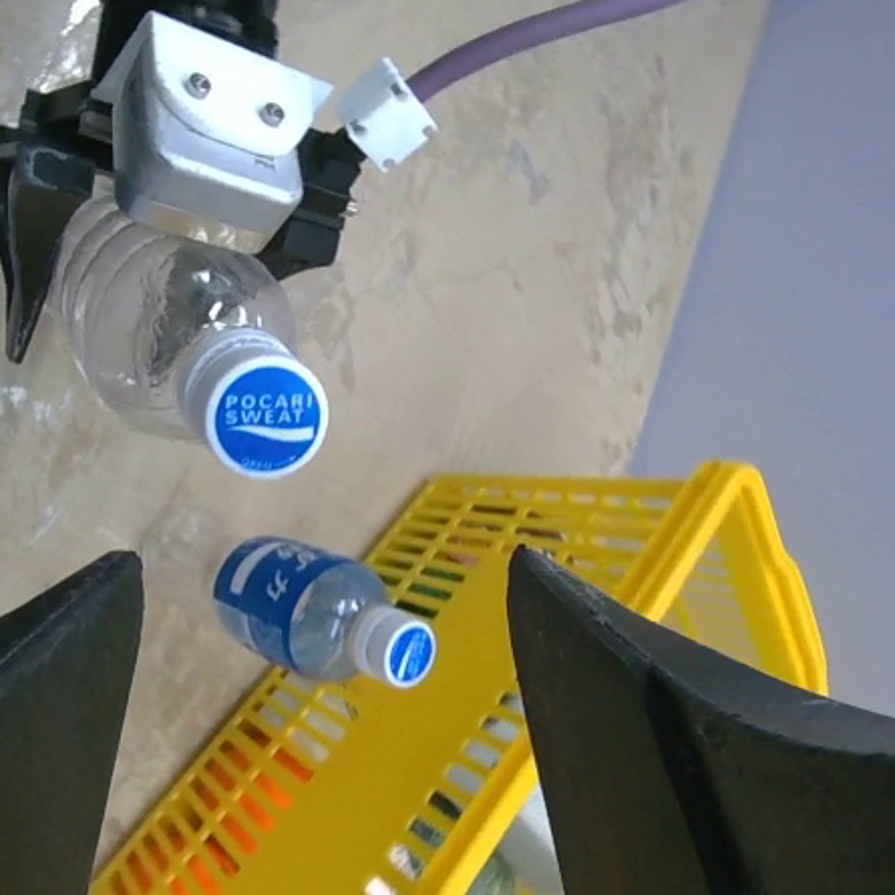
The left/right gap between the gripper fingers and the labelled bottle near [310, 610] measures 7 mm left.
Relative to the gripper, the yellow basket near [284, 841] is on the left.
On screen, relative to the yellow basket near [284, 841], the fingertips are higher.
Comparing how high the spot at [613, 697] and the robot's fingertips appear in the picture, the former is lower.
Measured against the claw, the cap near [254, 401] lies left.
